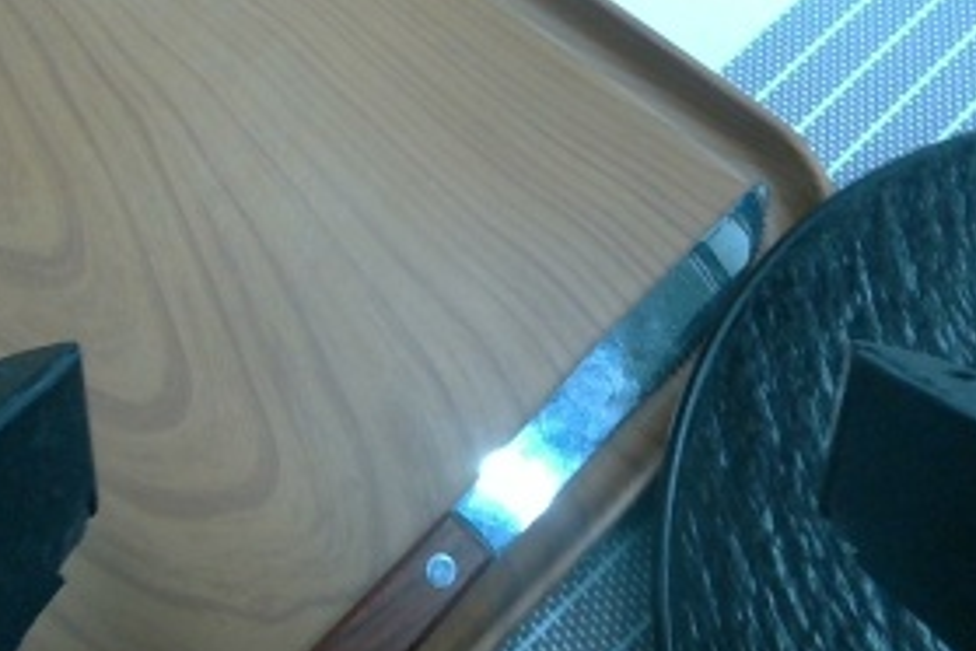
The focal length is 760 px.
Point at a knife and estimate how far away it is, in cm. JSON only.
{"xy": [655, 334], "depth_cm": 16.8}
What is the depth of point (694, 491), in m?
0.138
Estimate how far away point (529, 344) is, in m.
0.171
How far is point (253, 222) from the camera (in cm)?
18.5
